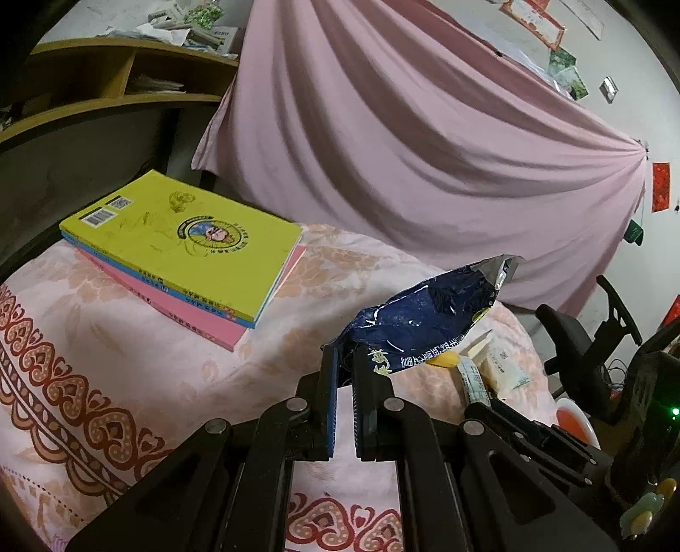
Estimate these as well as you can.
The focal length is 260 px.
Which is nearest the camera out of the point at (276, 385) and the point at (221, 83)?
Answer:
point at (276, 385)
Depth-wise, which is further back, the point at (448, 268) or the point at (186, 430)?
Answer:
point at (448, 268)
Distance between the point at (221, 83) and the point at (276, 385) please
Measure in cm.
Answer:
92.2
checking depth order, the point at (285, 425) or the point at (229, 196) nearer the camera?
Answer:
point at (285, 425)
